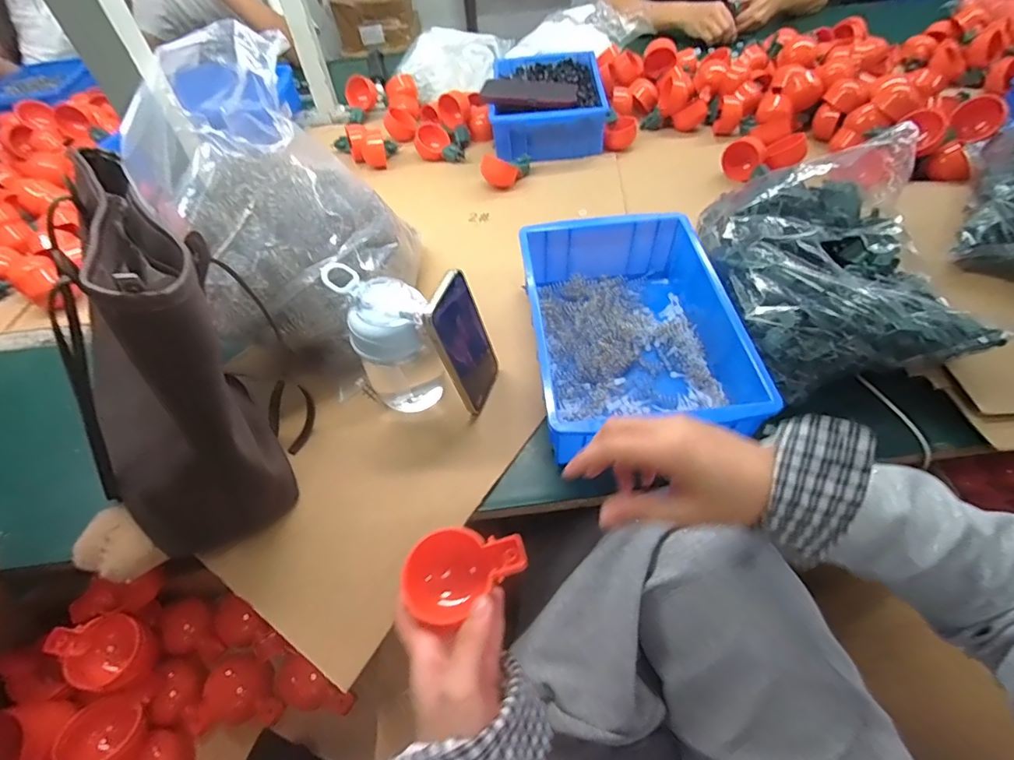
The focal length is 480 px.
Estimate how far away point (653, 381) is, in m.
0.492
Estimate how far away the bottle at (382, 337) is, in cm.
49.2
